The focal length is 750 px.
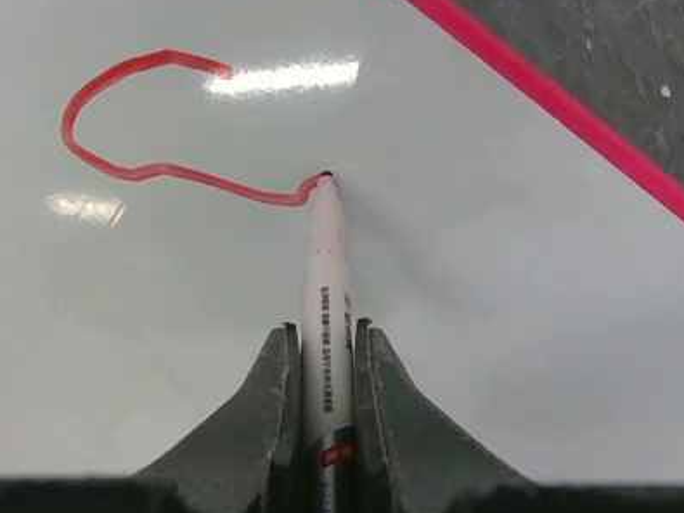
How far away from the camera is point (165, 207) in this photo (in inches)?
7.74

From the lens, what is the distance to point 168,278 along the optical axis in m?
0.206

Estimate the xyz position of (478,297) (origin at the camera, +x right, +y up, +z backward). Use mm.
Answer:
(36, -11, -195)

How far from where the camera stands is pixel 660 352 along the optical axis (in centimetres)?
19.4

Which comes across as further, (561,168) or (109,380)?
(109,380)

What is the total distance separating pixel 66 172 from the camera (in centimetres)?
19.6

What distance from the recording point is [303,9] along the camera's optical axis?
0.560 ft

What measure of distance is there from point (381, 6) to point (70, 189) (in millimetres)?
94

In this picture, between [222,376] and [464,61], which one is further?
[222,376]

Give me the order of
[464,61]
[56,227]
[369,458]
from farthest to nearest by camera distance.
[56,227] > [464,61] > [369,458]

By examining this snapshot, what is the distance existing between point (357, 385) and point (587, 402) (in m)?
0.120

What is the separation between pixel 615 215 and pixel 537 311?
0.032m

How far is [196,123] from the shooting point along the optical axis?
0.185m

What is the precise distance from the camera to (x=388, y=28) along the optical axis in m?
0.170

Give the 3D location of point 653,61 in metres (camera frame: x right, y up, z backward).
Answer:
(0.182, 0.114, -0.437)

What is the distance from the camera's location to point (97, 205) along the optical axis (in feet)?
0.652

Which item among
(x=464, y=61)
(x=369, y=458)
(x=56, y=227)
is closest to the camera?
(x=369, y=458)

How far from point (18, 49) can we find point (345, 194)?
8.8 centimetres

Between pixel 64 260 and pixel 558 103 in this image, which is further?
pixel 64 260

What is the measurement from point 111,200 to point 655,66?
0.356 meters

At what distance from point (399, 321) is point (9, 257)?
110mm

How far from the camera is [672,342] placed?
0.192m

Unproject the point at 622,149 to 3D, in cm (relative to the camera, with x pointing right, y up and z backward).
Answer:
(6.5, 2.5, -17.4)
